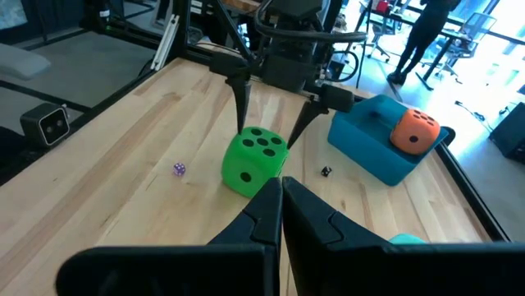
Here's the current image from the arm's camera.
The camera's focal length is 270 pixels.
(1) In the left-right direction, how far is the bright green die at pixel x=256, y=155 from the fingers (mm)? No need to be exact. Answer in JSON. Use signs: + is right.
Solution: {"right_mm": -17}
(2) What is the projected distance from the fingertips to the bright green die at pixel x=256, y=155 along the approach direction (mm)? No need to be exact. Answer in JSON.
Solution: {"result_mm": 232}
